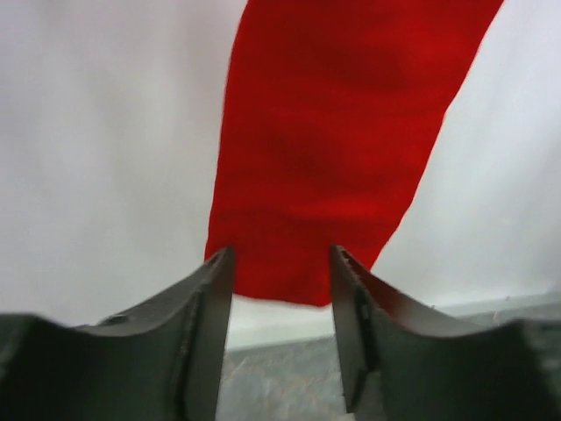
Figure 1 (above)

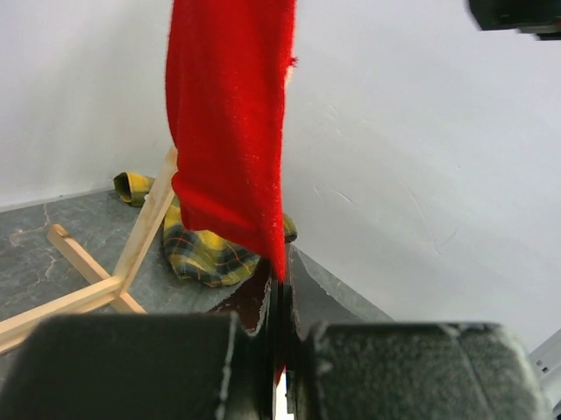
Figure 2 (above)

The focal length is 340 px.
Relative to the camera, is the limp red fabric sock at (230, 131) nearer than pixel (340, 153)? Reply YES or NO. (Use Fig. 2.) YES
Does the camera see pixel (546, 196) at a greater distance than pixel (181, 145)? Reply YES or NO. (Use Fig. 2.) YES
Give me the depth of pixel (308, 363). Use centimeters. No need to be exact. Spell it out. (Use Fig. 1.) Thirty-one centimetres
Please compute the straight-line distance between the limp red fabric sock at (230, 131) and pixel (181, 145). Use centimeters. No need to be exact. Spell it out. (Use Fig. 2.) Three centimetres
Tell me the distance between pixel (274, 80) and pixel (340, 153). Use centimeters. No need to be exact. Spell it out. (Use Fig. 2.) Seventy-four centimetres
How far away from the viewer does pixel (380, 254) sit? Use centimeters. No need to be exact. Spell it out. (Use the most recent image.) Eighty-four centimetres
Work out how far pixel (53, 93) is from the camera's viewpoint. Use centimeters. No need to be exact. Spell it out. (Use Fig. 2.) Forty-seven centimetres
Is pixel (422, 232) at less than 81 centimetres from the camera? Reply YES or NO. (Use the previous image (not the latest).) YES
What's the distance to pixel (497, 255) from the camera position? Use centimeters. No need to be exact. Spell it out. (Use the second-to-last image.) Thirty-eight centimetres
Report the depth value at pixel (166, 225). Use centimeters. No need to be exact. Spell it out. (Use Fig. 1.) Twenty-seven centimetres
